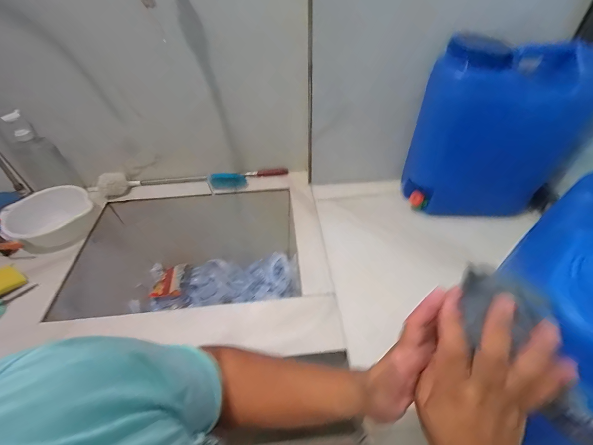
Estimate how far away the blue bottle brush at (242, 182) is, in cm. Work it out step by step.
Edges: (207, 181), (287, 173)
True span across the view ~ 26.9 cm
Apparent span = sqrt((287 - 207)**2 + (181 - 173)**2) = 80 px
Focal length ~ 290 px
Distance = focal length * true span / apparent span = 290 * 26.9 / 80 = 97.5 cm
